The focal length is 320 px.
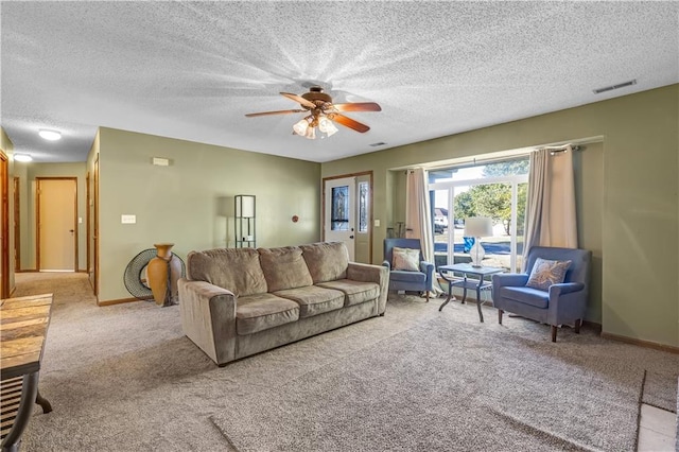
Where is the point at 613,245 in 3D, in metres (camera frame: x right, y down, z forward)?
(2.86, 0.20, 3.36)

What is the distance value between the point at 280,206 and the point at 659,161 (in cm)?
546

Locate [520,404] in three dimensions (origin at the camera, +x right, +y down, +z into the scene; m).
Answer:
(1.19, 1.18, 2.12)

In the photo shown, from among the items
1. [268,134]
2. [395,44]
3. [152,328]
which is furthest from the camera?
[268,134]

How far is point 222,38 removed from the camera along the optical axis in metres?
2.25

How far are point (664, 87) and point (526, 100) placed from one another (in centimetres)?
116

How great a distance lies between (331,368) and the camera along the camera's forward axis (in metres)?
2.63

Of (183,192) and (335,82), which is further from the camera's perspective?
(183,192)

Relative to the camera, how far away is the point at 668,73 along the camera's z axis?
9.22 ft

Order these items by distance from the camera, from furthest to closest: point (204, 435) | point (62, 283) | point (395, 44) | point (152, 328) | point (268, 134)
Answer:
1. point (62, 283)
2. point (268, 134)
3. point (152, 328)
4. point (395, 44)
5. point (204, 435)

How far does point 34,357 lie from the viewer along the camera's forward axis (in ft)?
4.45

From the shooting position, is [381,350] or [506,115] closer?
[381,350]

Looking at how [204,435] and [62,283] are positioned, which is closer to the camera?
[204,435]

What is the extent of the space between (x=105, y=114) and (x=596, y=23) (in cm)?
480

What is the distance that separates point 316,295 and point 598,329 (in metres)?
3.16

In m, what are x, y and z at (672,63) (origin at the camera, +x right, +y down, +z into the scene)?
(2.71, -1.33, 2.63)

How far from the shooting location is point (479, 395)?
224 cm

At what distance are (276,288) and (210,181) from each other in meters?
2.84

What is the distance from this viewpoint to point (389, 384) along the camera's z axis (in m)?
2.38

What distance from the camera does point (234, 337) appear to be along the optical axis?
8.92 feet

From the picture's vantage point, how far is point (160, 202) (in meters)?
4.99

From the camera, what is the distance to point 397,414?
2.01m

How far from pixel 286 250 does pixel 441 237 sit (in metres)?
2.84
